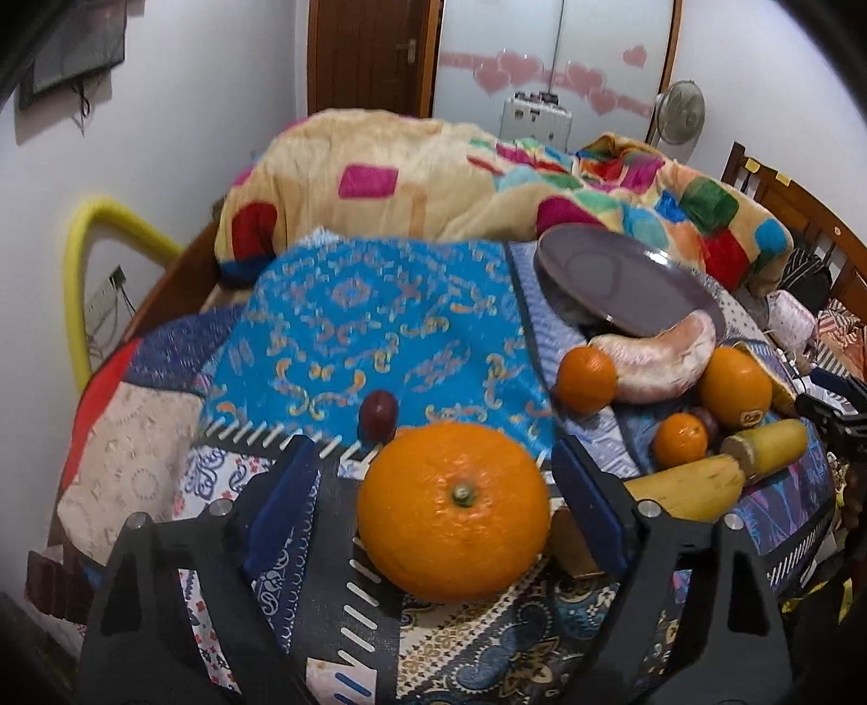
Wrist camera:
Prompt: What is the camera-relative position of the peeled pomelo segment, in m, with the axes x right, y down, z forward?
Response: (0.135, 0.006, 0.171)

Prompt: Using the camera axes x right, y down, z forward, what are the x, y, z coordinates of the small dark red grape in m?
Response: (-0.026, 0.030, 0.150)

